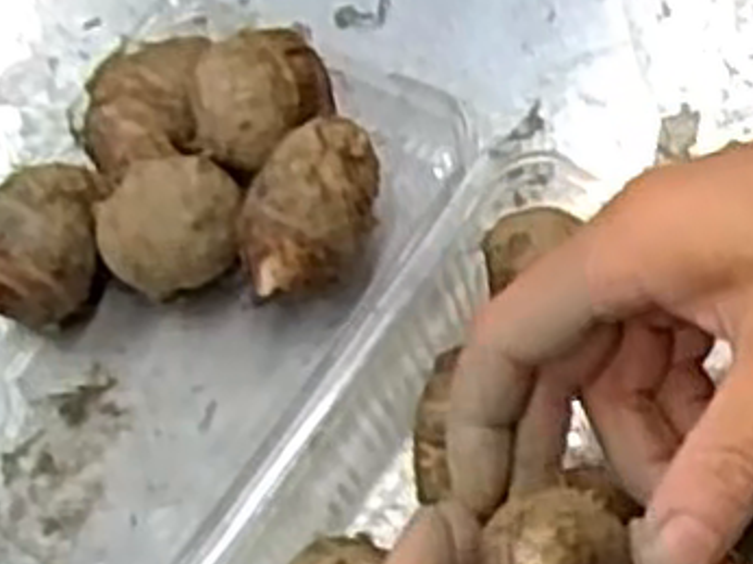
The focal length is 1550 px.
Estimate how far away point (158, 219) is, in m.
0.427
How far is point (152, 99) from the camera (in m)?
0.443
